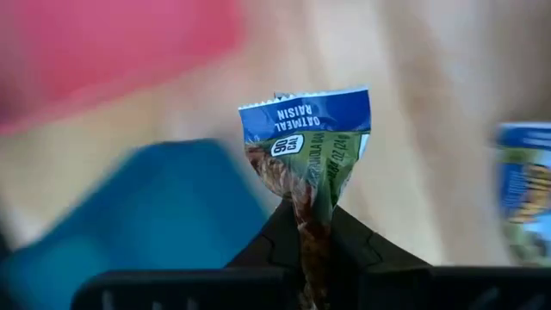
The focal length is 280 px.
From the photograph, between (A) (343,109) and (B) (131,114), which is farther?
(B) (131,114)

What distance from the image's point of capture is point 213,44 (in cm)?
20.9

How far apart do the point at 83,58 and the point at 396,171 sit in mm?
295

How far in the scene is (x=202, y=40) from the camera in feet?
0.693

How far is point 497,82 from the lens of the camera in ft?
0.497

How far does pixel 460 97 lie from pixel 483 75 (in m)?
0.015

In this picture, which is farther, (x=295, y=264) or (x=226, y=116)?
(x=226, y=116)

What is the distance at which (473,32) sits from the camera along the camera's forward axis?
5.85 inches

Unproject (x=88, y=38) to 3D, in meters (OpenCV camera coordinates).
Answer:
(-0.174, -0.110, 0.253)

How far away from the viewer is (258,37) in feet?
0.639

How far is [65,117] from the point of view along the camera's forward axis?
0.300 m

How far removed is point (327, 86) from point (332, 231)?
130 millimetres

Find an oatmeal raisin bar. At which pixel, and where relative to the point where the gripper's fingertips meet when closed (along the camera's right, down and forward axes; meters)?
[306, 142], offset (-0.001, -0.024, -0.021)

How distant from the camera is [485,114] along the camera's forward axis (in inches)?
6.22

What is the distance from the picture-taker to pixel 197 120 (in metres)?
0.237

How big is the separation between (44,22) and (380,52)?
0.310 meters

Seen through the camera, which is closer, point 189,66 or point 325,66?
point 325,66

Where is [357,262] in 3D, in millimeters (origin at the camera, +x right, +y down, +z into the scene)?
(18, 23, 61)
